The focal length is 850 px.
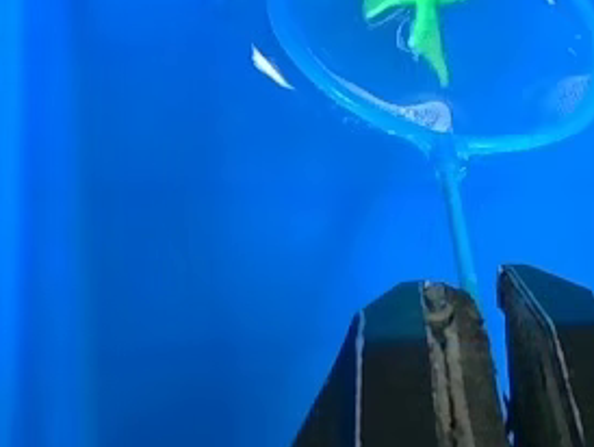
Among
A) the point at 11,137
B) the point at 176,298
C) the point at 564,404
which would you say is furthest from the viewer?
the point at 176,298

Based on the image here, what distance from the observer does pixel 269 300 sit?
0.532 feet

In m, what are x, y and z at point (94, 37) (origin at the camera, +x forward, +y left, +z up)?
(0.182, 0.041, 0.038)

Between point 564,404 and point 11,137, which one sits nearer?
point 564,404

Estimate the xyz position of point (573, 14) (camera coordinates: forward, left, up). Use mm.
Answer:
(190, -64, 48)

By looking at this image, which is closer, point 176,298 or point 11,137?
point 11,137

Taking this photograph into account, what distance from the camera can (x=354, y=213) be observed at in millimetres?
170

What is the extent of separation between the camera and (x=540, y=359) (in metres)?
0.072

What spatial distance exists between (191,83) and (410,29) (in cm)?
4.7

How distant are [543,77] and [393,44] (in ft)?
0.112

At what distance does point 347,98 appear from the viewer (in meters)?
0.168

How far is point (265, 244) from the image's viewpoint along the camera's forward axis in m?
0.167

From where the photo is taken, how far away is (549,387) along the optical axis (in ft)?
0.224

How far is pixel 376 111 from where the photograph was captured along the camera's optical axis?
0.169 meters

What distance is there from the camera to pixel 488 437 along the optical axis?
6.6cm

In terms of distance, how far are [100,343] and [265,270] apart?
0.106ft

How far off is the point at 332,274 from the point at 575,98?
66 millimetres

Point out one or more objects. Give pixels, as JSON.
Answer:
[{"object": "net", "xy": [452, 44]}]
